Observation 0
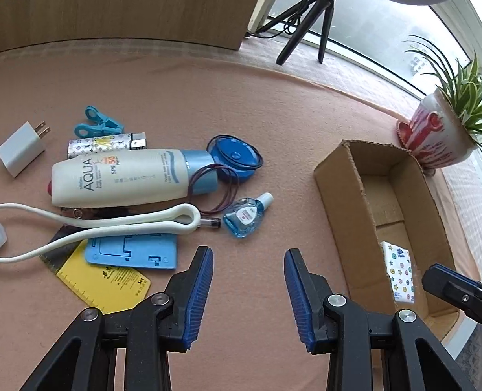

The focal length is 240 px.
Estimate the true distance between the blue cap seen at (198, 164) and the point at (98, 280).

about 5.2 in

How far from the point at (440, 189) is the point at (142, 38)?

about 27.3 in

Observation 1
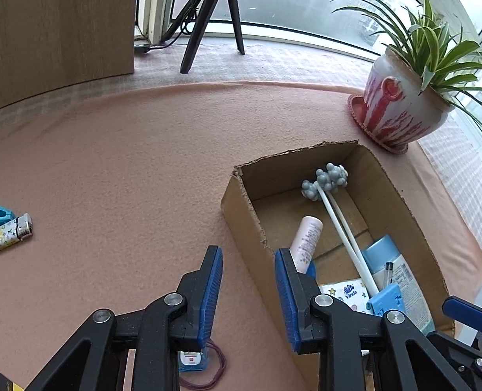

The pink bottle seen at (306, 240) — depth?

about 7.4 in

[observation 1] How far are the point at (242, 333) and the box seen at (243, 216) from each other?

about 3.9 in

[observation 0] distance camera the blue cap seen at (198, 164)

about 8.1 in

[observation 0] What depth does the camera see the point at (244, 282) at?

about 8.1 in

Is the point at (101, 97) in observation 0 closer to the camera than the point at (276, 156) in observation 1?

nope

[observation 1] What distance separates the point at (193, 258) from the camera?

about 8.0 in

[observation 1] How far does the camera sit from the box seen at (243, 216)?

about 7.1 in

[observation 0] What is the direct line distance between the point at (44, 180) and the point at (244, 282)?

about 8.4 in

